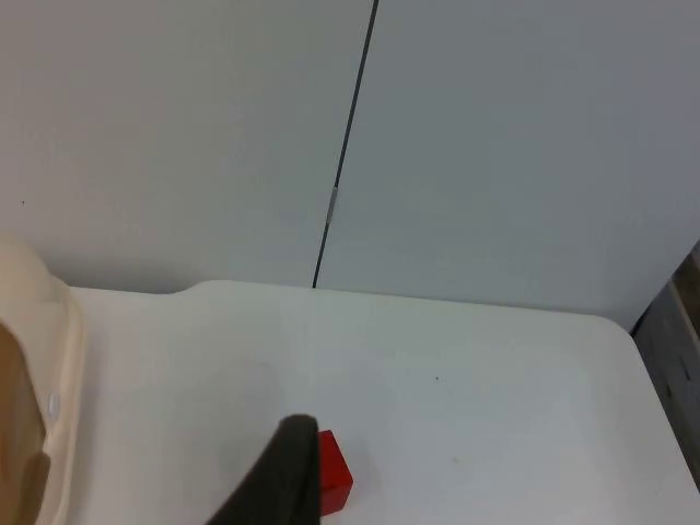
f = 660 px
Q: Point to a red block, then give the depth in inches.
A: <334, 483>, 21 inches
Q: depth from camera for the spot at pixel <23, 84>
A rough figure will do.
A: Around 21 inches.
Q: i need the depth for the spot at pixel <156, 452>
A rough figure will do.
A: Around 22 inches.
